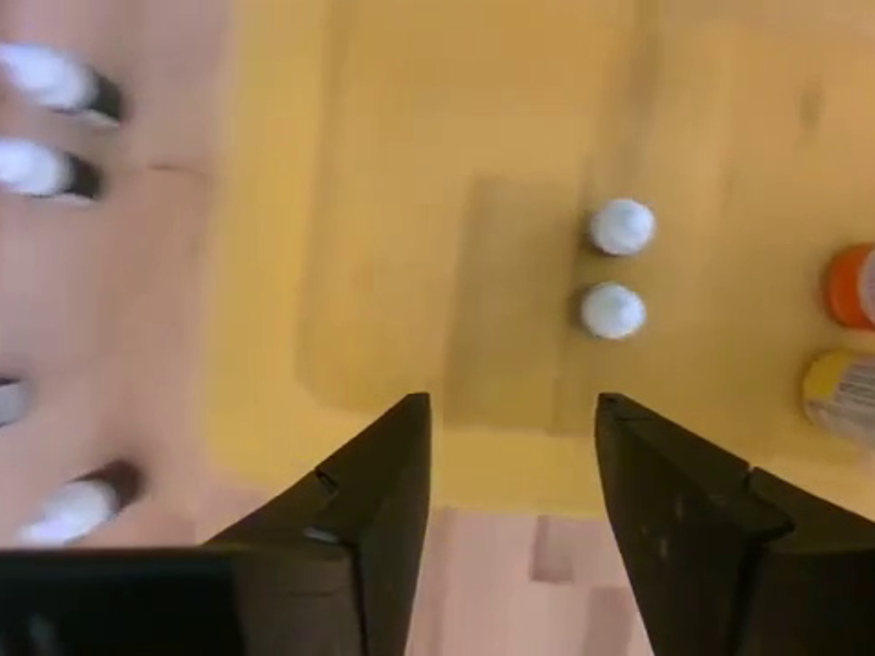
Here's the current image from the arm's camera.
Is it left or right that the small white-capped bottle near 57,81 needs to move in order to be horizontally centred in the image?
A) right B) left
A
Look at the yellow tray near 442,124: is the small white-capped bottle to its left or its right in the photo?
A) left B) right
A
So if the arm pushes the gripper 50 mm forward, do the fingertips end up past the small white-capped bottle or not?
A) No B) Yes
A
